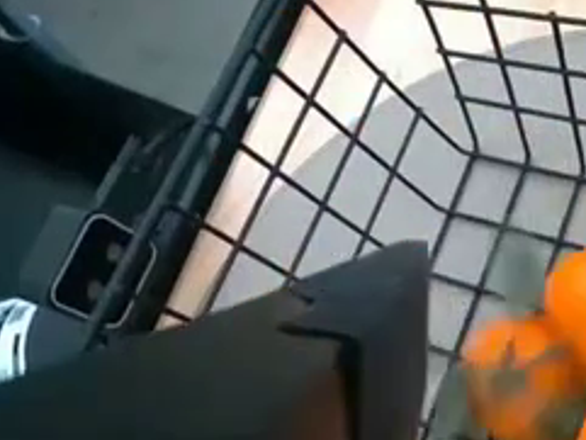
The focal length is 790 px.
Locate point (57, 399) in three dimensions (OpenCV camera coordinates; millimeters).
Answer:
(-15, 12, 59)

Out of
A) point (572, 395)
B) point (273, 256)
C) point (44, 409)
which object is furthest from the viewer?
point (273, 256)

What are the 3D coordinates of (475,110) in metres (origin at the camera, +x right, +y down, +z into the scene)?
(0.084, -0.050, 0.355)

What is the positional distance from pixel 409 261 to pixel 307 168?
292 mm

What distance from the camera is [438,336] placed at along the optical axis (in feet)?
1.063

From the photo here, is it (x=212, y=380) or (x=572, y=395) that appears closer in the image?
(x=212, y=380)

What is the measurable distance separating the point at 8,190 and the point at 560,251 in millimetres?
473

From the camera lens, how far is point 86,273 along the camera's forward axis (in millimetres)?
373

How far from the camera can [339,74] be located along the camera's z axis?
40.5cm

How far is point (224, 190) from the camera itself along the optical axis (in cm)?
41.3

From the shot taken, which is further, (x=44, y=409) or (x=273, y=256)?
(x=273, y=256)

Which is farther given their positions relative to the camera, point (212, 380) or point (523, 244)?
point (523, 244)

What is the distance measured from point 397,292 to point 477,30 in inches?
12.33

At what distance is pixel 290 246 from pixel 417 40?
0.120 m

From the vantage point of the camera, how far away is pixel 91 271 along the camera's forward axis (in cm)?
37.5

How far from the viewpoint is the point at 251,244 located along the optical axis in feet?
1.268

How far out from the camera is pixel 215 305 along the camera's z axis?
382 mm

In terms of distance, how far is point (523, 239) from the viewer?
1.050ft

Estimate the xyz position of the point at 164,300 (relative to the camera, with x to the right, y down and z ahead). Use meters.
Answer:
(-0.058, 0.037, 0.399)

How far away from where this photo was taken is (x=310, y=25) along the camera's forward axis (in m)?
0.428

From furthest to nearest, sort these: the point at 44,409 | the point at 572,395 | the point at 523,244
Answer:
1. the point at 523,244
2. the point at 572,395
3. the point at 44,409

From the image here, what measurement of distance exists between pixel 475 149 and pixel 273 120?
114 mm
